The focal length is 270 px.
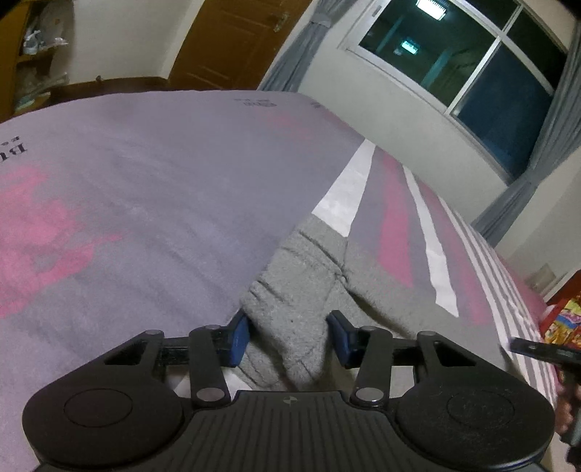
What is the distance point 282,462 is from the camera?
40mm

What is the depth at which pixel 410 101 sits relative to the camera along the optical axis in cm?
151.5

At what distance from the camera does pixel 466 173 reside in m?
1.608

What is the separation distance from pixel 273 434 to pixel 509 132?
2.271 meters

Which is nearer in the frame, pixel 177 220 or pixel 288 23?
pixel 177 220

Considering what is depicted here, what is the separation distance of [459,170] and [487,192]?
296 mm

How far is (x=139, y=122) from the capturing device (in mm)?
267

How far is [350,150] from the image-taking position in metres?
0.674

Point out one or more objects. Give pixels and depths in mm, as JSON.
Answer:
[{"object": "bed", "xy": [152, 188], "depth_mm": 206}]

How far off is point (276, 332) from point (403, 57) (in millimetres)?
2025

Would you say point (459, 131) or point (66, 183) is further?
point (459, 131)

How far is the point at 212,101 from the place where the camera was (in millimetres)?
433

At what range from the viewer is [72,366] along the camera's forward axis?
0.091m

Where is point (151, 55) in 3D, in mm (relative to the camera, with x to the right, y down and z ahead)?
(-1163, -1615, 1582)

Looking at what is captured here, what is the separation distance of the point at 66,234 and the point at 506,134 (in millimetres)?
2293

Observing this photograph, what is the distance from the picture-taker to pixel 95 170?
0.598ft

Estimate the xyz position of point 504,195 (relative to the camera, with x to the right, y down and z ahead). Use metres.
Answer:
(1.560, -0.404, 1.513)
